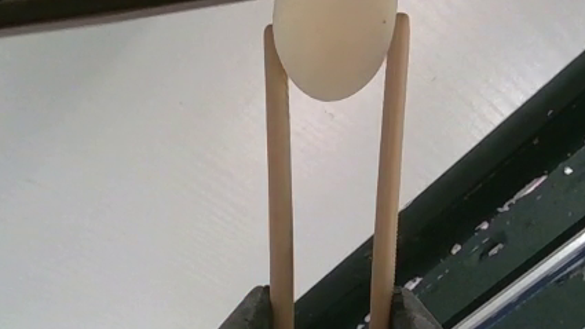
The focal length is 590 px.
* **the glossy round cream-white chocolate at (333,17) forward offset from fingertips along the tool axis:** 1.8in.
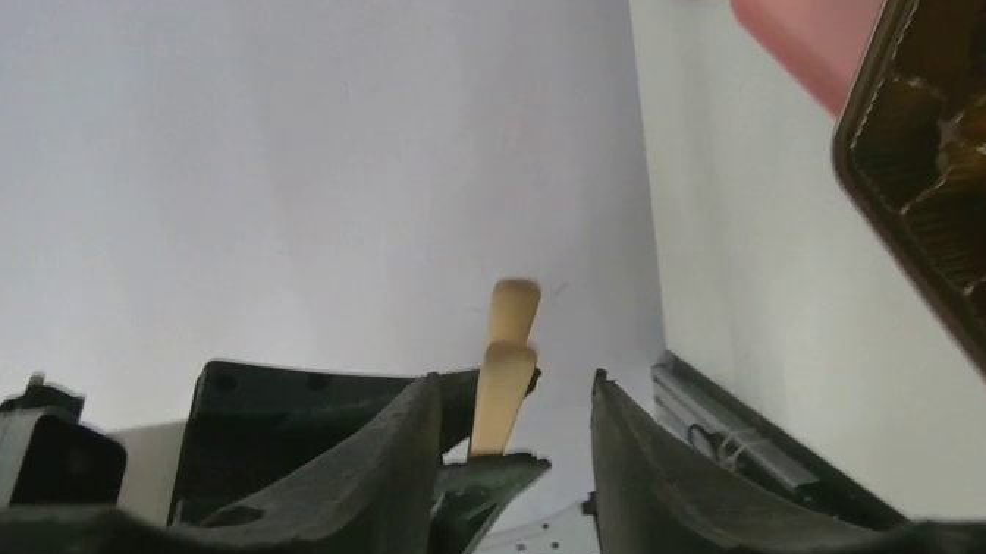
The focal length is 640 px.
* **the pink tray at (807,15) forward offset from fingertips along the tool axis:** 11.5in.
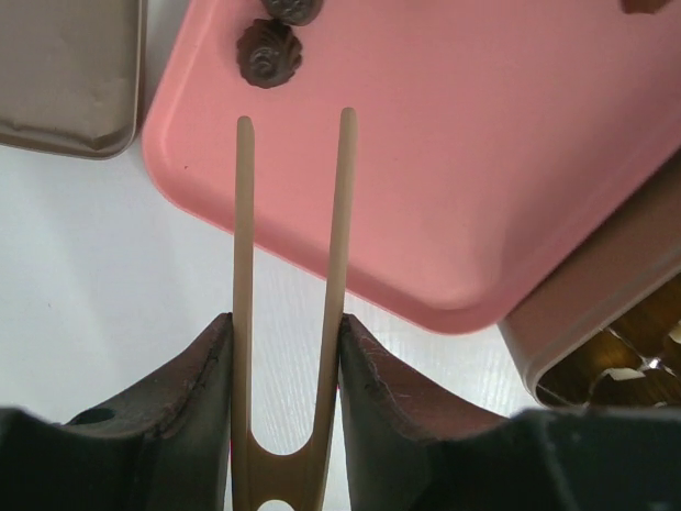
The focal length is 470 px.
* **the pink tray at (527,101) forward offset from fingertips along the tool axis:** 4.6in.
